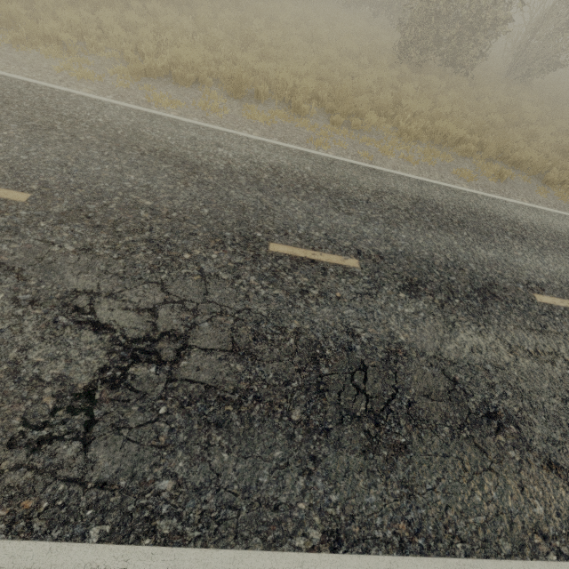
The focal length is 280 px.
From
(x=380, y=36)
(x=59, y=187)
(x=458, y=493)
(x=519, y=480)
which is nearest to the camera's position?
(x=458, y=493)

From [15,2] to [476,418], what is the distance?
46.2 ft

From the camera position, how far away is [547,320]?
4.94 m

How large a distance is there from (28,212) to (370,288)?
5.00 meters

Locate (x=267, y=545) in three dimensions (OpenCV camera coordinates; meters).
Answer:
(-0.15, 2.30, 2.50)

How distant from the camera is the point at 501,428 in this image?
11.8 feet

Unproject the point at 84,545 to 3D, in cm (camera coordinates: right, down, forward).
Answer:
(-159, 208, 227)

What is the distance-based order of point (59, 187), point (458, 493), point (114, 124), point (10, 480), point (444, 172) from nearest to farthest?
point (10, 480), point (458, 493), point (59, 187), point (114, 124), point (444, 172)

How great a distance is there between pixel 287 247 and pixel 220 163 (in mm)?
2489

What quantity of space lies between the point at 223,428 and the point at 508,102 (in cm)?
1984

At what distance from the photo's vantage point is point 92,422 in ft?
8.89

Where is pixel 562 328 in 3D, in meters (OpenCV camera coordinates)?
(4.79, 0.76, 4.90)

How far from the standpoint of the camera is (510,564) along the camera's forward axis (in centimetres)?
282

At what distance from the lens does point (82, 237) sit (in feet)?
12.6

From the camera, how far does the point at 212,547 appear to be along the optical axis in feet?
7.95

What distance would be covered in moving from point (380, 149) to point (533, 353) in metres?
6.28

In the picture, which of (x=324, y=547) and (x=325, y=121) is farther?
(x=325, y=121)

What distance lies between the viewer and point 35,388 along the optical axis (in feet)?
9.07

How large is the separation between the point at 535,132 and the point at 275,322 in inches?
612

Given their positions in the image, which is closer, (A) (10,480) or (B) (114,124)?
(A) (10,480)

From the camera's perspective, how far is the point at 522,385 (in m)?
4.03

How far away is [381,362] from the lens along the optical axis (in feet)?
12.3

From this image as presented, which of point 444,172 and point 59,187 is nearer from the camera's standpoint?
point 59,187
